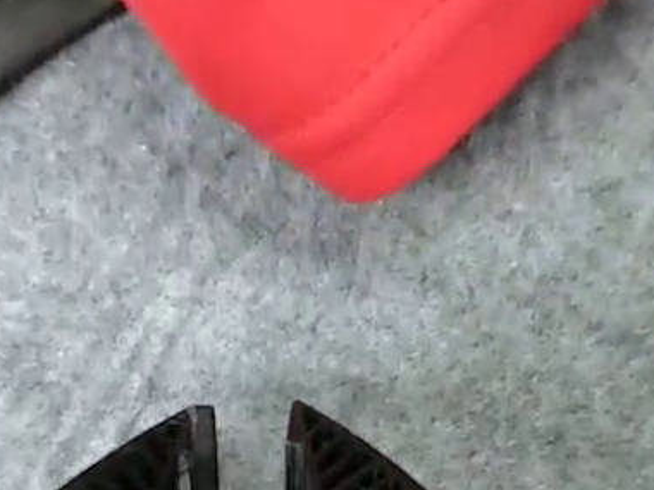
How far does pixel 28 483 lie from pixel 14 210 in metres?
0.05

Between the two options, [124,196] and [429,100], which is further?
[124,196]

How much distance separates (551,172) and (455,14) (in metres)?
0.05

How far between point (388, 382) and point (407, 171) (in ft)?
0.14

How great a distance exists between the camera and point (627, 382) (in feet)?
0.45

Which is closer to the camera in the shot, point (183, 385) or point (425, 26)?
point (425, 26)

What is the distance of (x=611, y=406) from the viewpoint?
13.8 centimetres

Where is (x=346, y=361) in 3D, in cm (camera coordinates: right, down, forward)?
(0.3, 2.0, 13.3)

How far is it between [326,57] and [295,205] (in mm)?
37

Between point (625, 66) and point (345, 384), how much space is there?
0.07 metres

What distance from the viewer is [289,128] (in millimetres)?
104

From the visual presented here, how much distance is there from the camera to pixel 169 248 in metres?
0.13

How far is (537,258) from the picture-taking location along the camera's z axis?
135 mm

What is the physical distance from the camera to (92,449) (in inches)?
5.10

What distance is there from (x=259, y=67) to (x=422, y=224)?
0.05 m

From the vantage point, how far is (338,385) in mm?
133

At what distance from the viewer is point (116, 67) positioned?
126mm

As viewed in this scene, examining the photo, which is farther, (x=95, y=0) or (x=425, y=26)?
(x=95, y=0)

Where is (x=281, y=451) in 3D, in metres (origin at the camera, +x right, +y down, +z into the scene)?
(-0.008, 0.036, 0.133)

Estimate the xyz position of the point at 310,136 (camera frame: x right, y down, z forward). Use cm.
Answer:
(-0.2, -1.4, 10.4)

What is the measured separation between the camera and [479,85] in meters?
0.10
